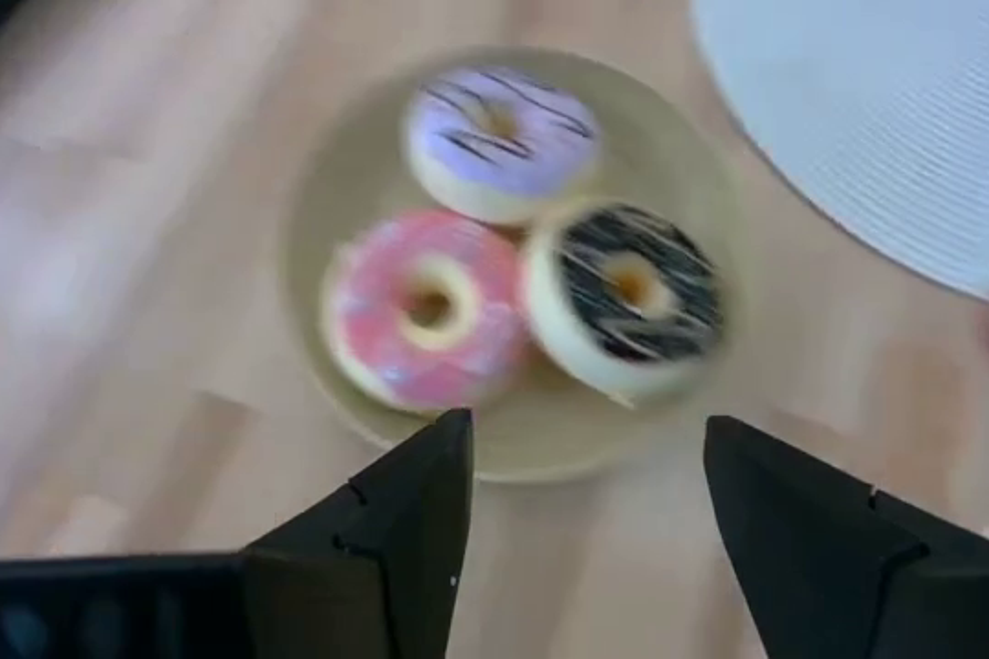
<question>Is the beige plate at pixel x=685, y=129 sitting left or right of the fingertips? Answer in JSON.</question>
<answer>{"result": "right"}</answer>
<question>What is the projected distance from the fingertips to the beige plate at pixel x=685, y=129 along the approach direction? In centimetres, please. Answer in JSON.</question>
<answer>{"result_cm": 18.7}</answer>
